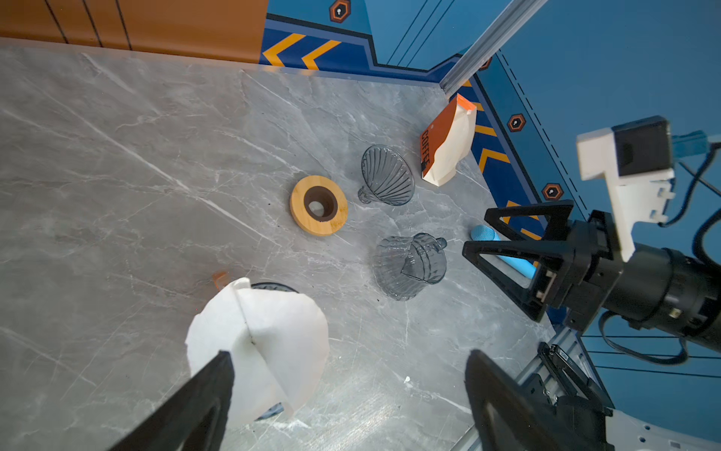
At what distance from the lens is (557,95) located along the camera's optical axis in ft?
2.00

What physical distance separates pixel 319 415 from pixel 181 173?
14.66 inches

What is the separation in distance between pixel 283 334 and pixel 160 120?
1.148 feet

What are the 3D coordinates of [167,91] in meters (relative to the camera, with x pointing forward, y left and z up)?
(0.394, 0.286, 0.188)

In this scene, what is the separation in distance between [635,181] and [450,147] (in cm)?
38.9

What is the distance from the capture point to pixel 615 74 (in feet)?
1.74

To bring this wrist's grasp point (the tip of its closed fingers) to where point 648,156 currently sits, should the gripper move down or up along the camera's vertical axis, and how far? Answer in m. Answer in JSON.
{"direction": "up", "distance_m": 0.091}

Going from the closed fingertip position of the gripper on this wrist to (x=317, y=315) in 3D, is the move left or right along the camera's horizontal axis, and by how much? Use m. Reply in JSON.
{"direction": "left", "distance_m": 0.029}

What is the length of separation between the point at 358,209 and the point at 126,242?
342 mm

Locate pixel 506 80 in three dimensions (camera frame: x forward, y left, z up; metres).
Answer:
(0.692, -0.426, 0.359)

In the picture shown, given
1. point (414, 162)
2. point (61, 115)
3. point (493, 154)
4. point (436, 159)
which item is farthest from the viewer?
point (493, 154)

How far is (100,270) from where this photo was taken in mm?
292

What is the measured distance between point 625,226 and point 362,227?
1.120 feet

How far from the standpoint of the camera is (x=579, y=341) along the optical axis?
0.66 meters

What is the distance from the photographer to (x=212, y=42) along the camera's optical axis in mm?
448

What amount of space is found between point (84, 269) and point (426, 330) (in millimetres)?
496

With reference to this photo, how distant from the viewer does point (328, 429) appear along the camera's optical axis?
0.34 meters

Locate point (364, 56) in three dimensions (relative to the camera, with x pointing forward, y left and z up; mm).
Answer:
(604, -31, 367)

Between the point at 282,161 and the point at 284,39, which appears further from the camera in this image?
the point at 284,39

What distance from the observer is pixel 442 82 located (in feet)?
2.66

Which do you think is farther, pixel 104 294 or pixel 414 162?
pixel 414 162

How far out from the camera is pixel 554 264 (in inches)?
7.86

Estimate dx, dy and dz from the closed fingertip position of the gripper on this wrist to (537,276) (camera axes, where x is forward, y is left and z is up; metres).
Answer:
(0.117, -0.157, 0.007)

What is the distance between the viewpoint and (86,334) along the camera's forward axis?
27.1 centimetres

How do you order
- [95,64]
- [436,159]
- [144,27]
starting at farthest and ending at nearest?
[436,159] → [144,27] → [95,64]

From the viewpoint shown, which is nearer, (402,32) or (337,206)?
(337,206)

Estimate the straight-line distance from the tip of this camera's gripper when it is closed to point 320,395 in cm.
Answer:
31.9
